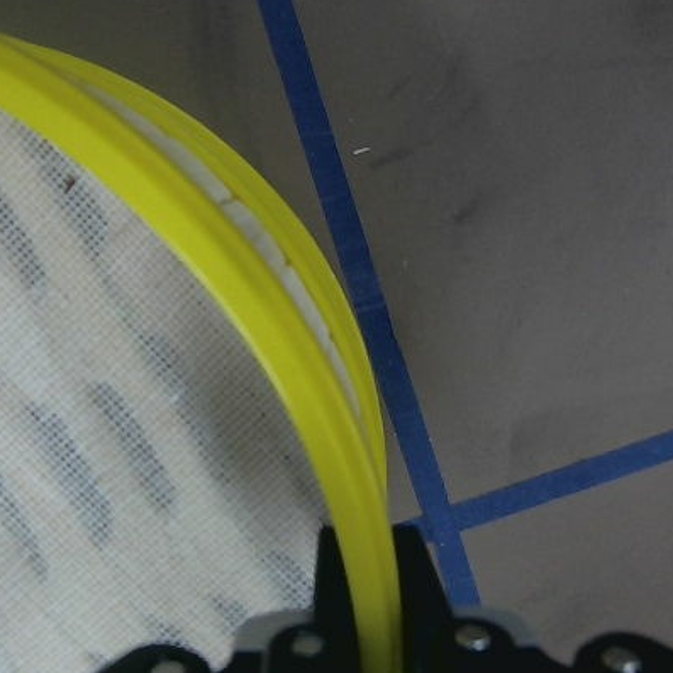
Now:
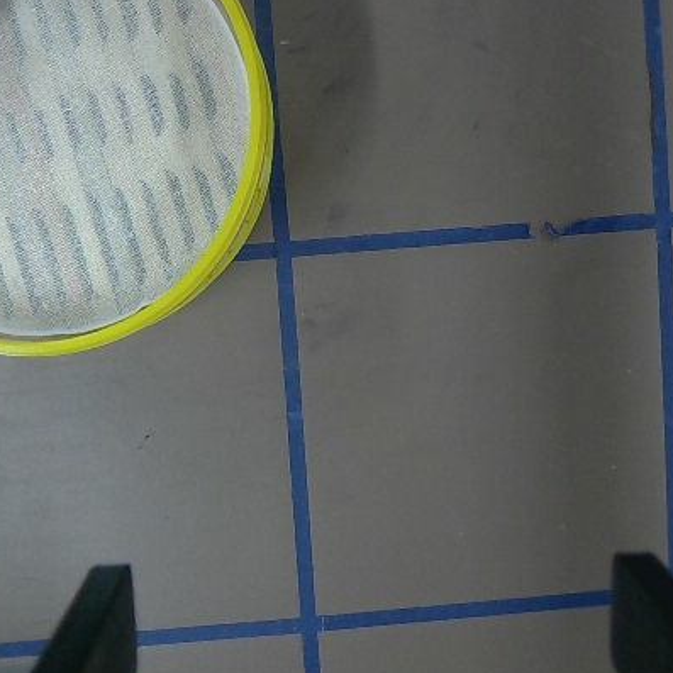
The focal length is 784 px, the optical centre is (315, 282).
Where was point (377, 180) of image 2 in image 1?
[584, 358]
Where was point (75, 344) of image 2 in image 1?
out of view
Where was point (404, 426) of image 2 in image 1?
out of view
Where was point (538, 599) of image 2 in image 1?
out of view
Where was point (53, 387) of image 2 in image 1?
out of view
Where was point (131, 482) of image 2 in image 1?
out of view
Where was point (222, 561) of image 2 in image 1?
out of view
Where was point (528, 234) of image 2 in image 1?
out of view
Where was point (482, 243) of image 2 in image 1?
out of view
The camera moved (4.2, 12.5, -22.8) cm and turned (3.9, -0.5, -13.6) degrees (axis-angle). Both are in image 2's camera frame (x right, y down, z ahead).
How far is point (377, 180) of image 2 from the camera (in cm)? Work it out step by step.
Same point in image 1: (584, 358)
Lens distortion: small
Without the rotation = (584, 358) rotated by (-3.9, 0.5, 13.6) degrees = (563, 475)
Shift in y = 475 - 180 = 295 px
Pixels from centre = 475 - 282 = 193 px
Depth = (focal length · move down - pixels from centre · move ahead) / shift = (784 · 12.5 - 193 · (-22.8)) / 295 = (9800 - (-4400.4)) / 295 = 14200.4 / 295 = 48.1 cm
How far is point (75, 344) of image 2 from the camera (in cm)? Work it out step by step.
Same point in image 1: out of view, so can't triangulate
Depth by eye ≈ 39.0 cm
